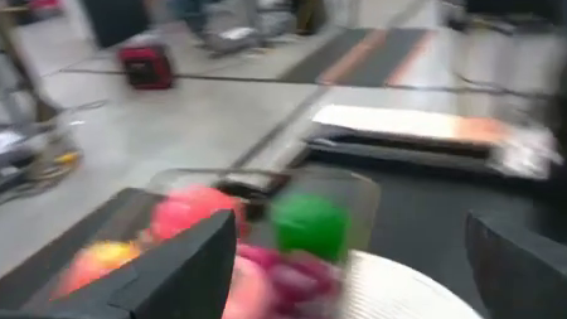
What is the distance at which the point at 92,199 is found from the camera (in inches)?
89.57

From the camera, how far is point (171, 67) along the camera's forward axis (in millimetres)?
3530

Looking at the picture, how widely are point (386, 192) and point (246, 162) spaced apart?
1.80 metres

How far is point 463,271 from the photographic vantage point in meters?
0.40

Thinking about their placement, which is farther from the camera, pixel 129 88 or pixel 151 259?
pixel 129 88

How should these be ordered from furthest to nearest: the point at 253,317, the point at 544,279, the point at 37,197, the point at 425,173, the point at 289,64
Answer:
the point at 289,64 → the point at 37,197 → the point at 425,173 → the point at 253,317 → the point at 544,279

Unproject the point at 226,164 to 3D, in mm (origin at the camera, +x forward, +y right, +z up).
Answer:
(2318, -316, -28)

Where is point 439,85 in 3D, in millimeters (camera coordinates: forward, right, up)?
(2672, 1050, 501)

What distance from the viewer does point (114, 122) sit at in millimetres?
3121

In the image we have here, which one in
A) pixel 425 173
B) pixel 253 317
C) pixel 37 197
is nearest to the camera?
pixel 253 317

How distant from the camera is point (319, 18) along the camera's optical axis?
13.867ft

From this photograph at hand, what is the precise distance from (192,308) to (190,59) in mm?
4258

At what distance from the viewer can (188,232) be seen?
91 millimetres

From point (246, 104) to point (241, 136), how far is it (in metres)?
0.48

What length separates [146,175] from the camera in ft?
7.79

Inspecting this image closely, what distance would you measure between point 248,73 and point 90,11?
78.72 inches

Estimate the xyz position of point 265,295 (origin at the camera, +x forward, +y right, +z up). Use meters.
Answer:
(0.288, -0.012, -0.095)

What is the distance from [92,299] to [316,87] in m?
3.00

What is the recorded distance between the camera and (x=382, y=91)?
2756 millimetres

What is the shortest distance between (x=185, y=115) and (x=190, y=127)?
248 mm

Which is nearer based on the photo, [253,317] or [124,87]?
[253,317]

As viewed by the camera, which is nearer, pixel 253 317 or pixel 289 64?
pixel 253 317

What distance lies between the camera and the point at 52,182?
254.0 centimetres
